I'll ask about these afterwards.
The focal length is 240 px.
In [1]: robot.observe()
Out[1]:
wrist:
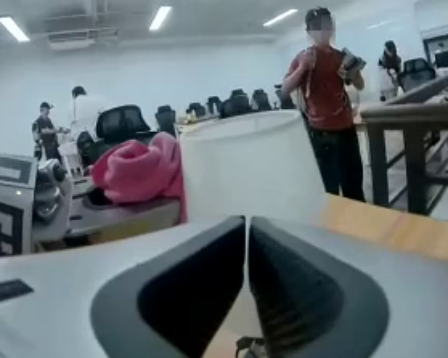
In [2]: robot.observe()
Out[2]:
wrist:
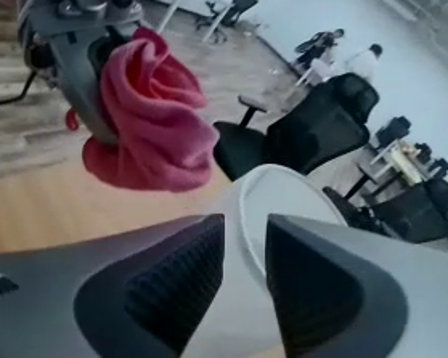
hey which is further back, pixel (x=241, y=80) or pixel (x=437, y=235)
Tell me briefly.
Pixel (x=241, y=80) is deeper.
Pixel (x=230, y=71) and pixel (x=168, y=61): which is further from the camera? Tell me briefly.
Looks like pixel (x=230, y=71).
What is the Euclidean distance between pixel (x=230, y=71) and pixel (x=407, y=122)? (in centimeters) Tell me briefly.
Roughly 390 centimetres in a straight line.
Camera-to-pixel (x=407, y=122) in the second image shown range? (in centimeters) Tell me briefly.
Around 417 centimetres.
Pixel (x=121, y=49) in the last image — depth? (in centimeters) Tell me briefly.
It's 13 centimetres away.
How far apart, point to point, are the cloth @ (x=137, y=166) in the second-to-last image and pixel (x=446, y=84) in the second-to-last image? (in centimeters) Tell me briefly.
178 centimetres
